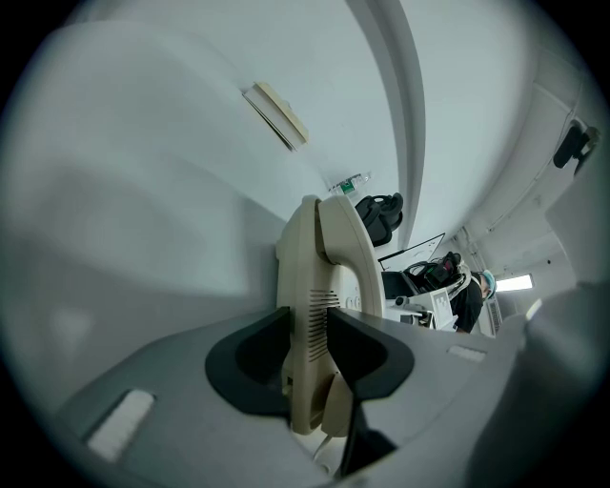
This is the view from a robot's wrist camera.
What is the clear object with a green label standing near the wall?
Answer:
It looks like a plastic bottle.
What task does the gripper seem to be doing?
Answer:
Gripping a telephone
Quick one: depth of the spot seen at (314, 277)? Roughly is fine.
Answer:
approximately 11 centimeters
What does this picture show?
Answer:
A fisheye view shows a gripper with black fingers around a beige desk telephone in a white-walled room, with electronic equipment and a person in the background.
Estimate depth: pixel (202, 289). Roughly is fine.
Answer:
approximately 9 centimeters
